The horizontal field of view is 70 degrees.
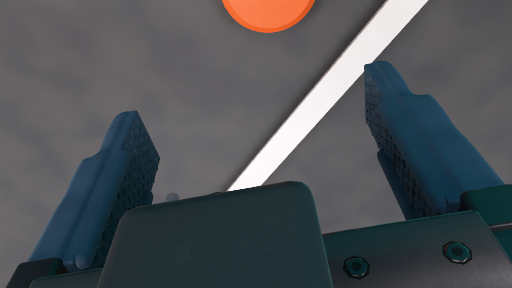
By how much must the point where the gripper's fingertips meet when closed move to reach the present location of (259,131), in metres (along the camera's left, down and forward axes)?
(-0.004, 0.001, 0.185)

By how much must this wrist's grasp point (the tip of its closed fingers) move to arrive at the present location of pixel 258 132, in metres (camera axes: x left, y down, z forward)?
(-0.003, 0.002, 0.186)

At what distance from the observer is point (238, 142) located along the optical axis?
35.0cm

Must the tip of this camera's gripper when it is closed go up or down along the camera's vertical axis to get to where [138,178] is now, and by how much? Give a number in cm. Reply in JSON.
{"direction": "down", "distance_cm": 2.6}

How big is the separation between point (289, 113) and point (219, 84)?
6.9 centimetres

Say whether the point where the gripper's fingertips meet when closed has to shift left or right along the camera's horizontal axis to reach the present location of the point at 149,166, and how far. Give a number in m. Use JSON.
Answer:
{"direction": "left", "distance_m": 0.045}

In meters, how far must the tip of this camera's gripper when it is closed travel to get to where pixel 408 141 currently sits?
0.071

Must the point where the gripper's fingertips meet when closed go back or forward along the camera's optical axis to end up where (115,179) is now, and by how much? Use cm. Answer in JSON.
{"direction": "back", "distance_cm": 3.7}

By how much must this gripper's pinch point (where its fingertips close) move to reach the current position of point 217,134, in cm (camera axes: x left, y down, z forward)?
(3.5, 0.4, 18.5)

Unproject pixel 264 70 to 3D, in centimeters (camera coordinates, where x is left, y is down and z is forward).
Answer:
(-0.7, -6.2, 30.4)

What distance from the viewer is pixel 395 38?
0.955 ft

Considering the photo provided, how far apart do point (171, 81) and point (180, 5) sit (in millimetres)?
65

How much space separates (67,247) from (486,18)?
32.2 centimetres

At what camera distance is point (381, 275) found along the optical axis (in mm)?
64

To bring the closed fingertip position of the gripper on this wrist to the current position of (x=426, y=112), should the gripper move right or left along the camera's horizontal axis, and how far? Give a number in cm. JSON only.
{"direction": "right", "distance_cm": 5.3}

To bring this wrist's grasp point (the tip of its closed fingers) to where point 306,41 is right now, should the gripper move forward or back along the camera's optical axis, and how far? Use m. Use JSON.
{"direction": "forward", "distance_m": 0.132}

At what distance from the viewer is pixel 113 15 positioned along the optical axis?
10.72 inches

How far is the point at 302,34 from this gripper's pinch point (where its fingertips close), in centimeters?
15.3

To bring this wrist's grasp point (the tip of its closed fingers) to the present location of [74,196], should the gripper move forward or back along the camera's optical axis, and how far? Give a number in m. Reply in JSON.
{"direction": "back", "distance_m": 0.042}

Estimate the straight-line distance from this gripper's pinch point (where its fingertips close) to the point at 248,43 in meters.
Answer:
0.148
